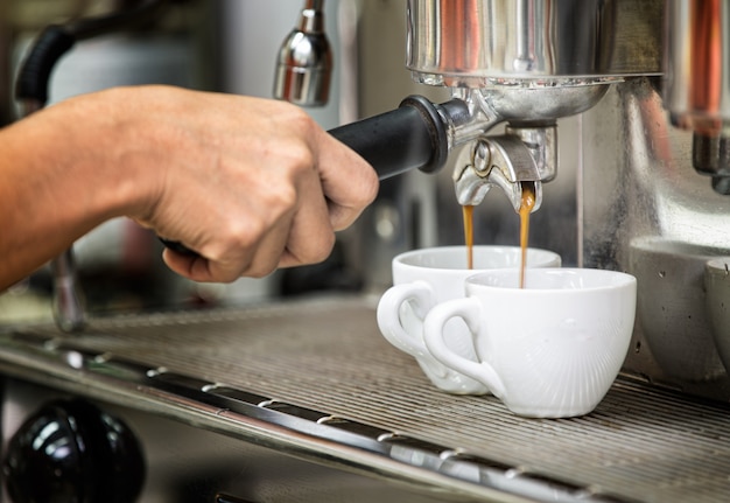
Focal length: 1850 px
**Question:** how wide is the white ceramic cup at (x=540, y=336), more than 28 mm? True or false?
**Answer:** true

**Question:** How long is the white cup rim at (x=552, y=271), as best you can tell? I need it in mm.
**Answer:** 67

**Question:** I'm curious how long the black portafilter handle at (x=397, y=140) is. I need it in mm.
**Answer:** 130

